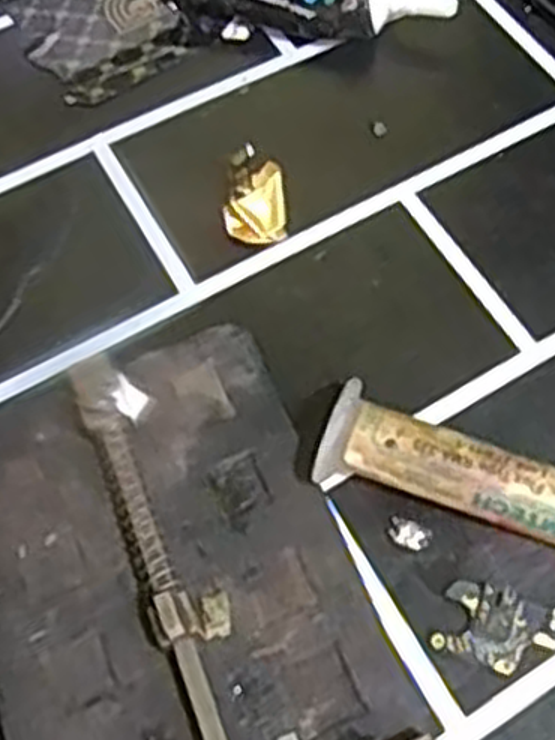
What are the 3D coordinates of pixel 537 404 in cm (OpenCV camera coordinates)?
(7.4, 0.9, 29.7)

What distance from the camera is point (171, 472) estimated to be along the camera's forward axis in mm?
288

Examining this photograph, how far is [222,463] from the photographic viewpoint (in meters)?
0.288

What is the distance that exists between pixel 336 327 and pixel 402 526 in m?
0.063

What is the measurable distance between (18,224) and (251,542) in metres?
0.133

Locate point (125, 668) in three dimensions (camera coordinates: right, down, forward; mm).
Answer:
(-35, 69, 267)

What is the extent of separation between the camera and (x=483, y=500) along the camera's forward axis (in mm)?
269

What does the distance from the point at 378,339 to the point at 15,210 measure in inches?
4.95

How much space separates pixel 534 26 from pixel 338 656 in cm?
23.3

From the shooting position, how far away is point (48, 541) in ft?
0.928

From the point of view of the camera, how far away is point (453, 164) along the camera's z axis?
33.8 centimetres

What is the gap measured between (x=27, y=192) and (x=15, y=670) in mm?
149

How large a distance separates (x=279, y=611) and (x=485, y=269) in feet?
0.391

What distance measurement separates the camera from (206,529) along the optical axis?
0.282 meters

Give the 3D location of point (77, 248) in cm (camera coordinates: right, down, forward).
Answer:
(-6.2, -3.9, 33.2)

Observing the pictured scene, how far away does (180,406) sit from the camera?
295mm

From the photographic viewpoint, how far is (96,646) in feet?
0.888

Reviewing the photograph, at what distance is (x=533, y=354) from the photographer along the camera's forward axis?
0.304 metres
